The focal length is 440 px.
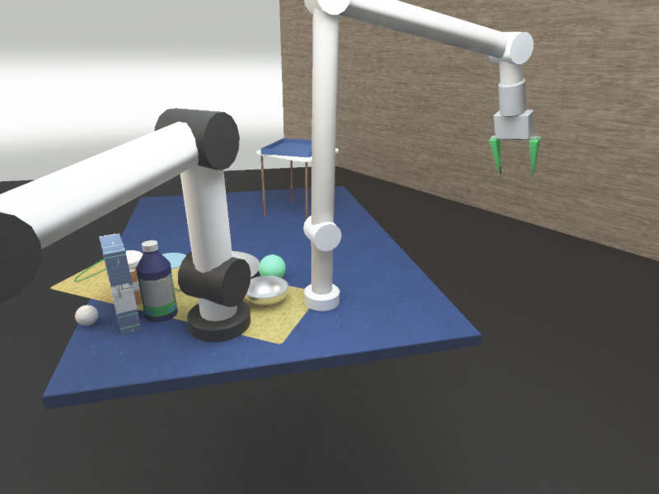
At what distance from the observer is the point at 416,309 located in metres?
1.001

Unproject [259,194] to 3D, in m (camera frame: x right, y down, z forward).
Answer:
(-0.283, -0.210, 1.777)

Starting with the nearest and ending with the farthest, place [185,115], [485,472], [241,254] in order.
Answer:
[185,115], [241,254], [485,472]

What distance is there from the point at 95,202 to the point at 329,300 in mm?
541

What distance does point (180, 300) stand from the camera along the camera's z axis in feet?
3.377

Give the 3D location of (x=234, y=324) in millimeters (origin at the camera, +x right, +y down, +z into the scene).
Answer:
(-190, 155, 882)

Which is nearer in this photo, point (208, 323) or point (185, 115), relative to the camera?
point (185, 115)

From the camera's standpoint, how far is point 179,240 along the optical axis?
53.19 inches

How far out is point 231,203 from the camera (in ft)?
5.479

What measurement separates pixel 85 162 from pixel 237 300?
15.68 inches

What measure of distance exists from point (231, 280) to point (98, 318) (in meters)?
0.341

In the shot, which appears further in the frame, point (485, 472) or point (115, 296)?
point (485, 472)

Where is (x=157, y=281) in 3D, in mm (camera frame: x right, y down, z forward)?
(-353, 72, 909)

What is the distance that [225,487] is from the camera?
151.1 centimetres

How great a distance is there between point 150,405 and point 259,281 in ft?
3.750

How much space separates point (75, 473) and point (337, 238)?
4.492ft

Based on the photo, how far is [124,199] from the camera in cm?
61.4

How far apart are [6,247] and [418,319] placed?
2.467 feet

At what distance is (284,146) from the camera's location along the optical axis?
151.6cm

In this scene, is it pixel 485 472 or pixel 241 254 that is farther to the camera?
pixel 485 472

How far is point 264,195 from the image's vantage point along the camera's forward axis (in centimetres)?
151.6

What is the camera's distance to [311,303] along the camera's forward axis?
3.233 feet

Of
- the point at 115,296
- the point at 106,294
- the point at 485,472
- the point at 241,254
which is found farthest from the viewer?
the point at 485,472
